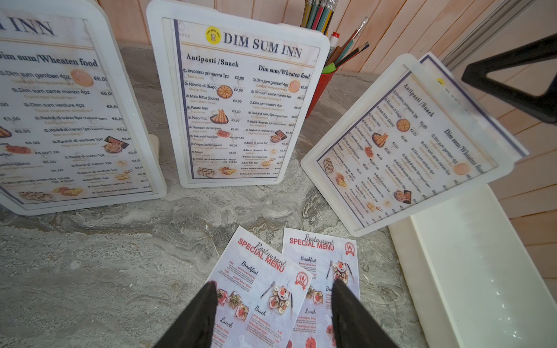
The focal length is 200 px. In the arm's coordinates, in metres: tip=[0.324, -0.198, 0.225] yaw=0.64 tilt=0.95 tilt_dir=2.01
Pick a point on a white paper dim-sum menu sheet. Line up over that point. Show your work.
White paper dim-sum menu sheet: pixel (421, 136)
Going straight down, the gripper lands at: (235, 282)
Gap right in the image ~ 0.192 m
Gap up in the image ~ 0.147 m
Image right, in the arm's axes = (cos(yaw), sin(yaw)) = (cos(0.64), sin(0.64)) = (0.802, 0.597)
Image up, in the arm's axes = (-sin(yaw), cos(yaw)) = (-0.597, 0.802)
Move = gap right * image right + gap up * image up = 0.192 * (0.802, 0.597) + 0.147 * (-0.597, 0.802) = (0.066, 0.233) m
Target = tip + move = (0.324, -0.198) + (0.066, 0.233) = (0.390, 0.035) m
Distance to move = sqrt(0.066**2 + 0.233**2) = 0.242 m
Already lined up (within 0.02 m)? 0.242 >= 0.02, so no
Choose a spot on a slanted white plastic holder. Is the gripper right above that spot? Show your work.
Slanted white plastic holder: pixel (333, 192)
Going straight down, the gripper lands at: (235, 282)
Gap right in the image ~ 0.159 m
Gap up in the image ~ 0.133 m
Image right, in the arm's axes = (cos(yaw), sin(yaw)) = (cos(0.64), sin(0.64)) = (0.802, 0.597)
Image up, in the arm's axes = (-sin(yaw), cos(yaw)) = (-0.597, 0.802)
Move = gap right * image right + gap up * image up = 0.159 * (0.802, 0.597) + 0.133 * (-0.597, 0.802) = (0.048, 0.202) m
Target = tip + move = (0.324, -0.198) + (0.048, 0.202) = (0.372, 0.004) m
Distance to move = sqrt(0.048**2 + 0.202**2) = 0.208 m
Lined up (within 0.02 m)? 0.208 >= 0.02, so no
